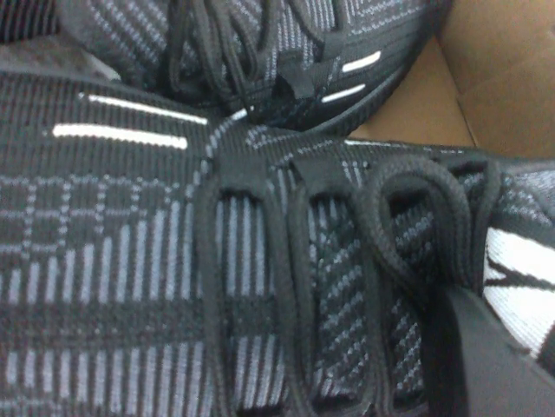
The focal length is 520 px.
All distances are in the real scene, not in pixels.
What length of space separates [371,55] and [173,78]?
9.6 cm

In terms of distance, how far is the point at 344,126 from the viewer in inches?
9.38

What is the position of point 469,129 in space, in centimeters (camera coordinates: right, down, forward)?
(10.4, -4.5, 27.9)

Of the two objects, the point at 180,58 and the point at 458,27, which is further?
the point at 458,27

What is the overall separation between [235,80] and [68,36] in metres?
0.047

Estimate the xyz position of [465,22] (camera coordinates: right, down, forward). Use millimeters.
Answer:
(95, -96, 262)

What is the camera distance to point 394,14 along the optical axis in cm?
21.6

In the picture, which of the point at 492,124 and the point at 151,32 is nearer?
the point at 151,32

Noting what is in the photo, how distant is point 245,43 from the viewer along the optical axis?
15.7 cm

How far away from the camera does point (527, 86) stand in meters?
0.244

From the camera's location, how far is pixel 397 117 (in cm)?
26.8

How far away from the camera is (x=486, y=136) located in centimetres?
27.2

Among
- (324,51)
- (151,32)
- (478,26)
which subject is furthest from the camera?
(478,26)

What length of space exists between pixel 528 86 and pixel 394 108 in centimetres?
6.1

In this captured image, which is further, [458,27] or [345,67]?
[458,27]

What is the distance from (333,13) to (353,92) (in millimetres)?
38

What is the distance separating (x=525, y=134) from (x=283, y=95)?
13.7 centimetres

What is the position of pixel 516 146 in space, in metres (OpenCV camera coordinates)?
(0.119, -0.034, 0.259)

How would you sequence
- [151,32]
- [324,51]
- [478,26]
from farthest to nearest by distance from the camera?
[478,26]
[324,51]
[151,32]

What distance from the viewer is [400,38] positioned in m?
0.225

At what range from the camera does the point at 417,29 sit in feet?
0.765

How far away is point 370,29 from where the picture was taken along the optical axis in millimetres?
206
